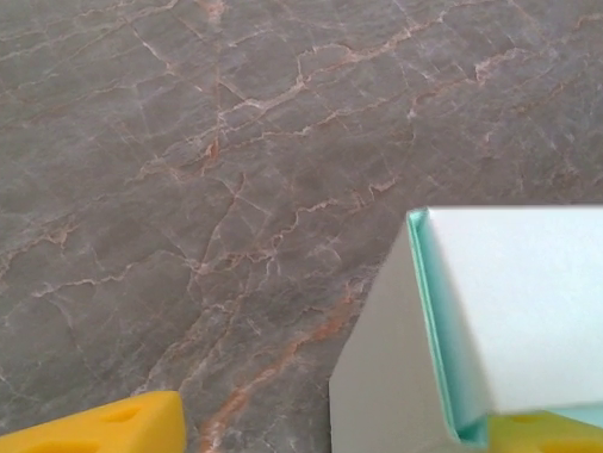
Distance of pixel (93, 163) from the lens? Tell me briefly. -> Seen from the camera, pixel (93, 163) lies at a depth of 0.192 m.
Distance of pixel (192, 316) from the lens? Tell me briefly. -> Seen from the camera, pixel (192, 316) lies at a depth of 0.172 m.
Distance of pixel (464, 246) from the lens? Tell me briefly. -> Seen from the camera, pixel (464, 246) lies at a depth of 0.082 m.
Distance of pixel (138, 266) from the lens? Tell me briefly. -> Seen from the camera, pixel (138, 266) lies at a depth of 0.177 m.
Distance of pixel (240, 100) from the lens? Tell me briefly. -> Seen from the camera, pixel (240, 100) lies at a depth of 0.215 m.
Distance of pixel (467, 287) from the lens? Tell me briefly. -> Seen from the camera, pixel (467, 287) lies at a depth of 0.077 m.
Find the depth of pixel (482, 0). Tell me briefly. -> The camera is separated from pixel (482, 0) by 0.266 m.
